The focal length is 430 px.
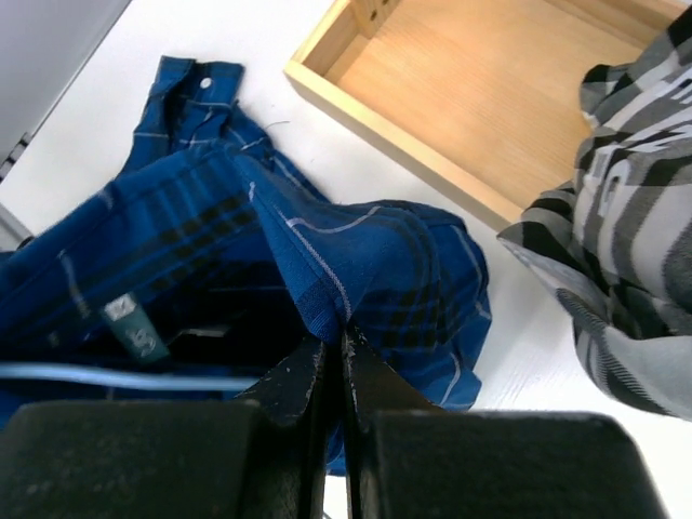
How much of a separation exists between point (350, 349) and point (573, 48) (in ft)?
1.47

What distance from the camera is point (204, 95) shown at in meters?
0.50

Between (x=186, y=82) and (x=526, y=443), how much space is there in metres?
0.57

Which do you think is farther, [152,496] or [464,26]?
[464,26]

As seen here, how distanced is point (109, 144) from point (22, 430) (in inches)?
23.26

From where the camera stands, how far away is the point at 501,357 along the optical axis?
0.40 meters

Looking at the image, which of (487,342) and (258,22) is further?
(258,22)

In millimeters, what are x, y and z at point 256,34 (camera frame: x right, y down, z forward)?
(-107, -276, 507)

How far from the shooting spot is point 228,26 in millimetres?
518

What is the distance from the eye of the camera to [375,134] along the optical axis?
1.349ft

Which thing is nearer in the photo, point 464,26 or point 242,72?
point 464,26

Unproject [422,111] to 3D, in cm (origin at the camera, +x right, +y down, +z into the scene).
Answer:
(8.0, -15.8, 44.3)

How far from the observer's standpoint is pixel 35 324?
0.518 ft

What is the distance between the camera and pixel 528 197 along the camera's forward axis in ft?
1.33

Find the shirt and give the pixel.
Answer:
(378, 261)

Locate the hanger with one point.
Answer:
(109,378)

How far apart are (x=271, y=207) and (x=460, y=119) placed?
0.35m

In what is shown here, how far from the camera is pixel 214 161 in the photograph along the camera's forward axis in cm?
17.8

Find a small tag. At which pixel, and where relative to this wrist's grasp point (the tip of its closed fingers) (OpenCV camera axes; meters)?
(135, 330), offset (-0.078, 0.006, 0.014)

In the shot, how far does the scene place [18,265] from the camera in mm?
151
